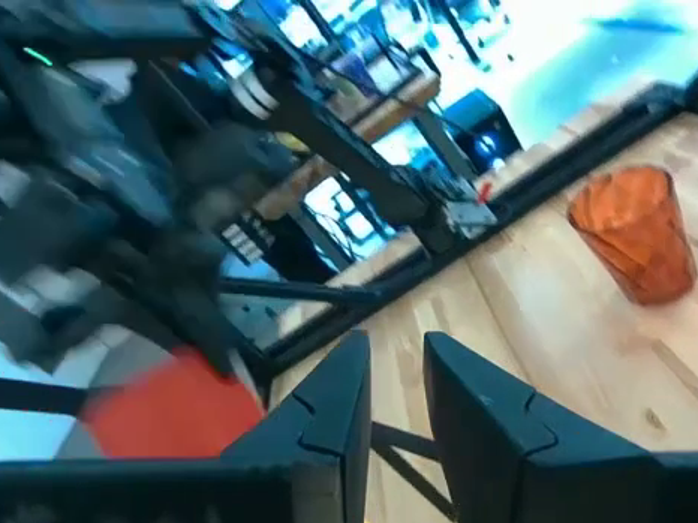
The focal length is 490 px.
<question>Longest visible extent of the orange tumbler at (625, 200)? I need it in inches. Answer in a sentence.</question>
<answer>The longest side of the orange tumbler at (625, 200) is approximately 5 in.</answer>
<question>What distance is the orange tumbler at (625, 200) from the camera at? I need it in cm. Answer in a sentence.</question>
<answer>The orange tumbler at (625, 200) is at a depth of 48 cm.</answer>
